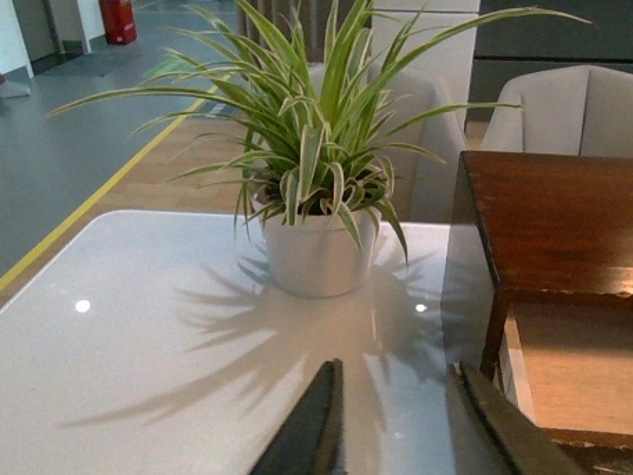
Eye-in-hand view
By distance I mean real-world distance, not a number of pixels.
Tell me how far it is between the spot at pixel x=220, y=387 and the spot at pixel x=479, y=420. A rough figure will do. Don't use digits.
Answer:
five hundred thirty-five millimetres
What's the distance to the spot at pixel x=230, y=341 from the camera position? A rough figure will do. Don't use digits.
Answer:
six hundred fifty millimetres
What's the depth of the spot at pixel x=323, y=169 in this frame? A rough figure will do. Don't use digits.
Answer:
six hundred twelve millimetres
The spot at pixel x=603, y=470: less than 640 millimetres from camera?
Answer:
yes
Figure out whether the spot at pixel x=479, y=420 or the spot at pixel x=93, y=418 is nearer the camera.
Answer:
the spot at pixel x=479, y=420
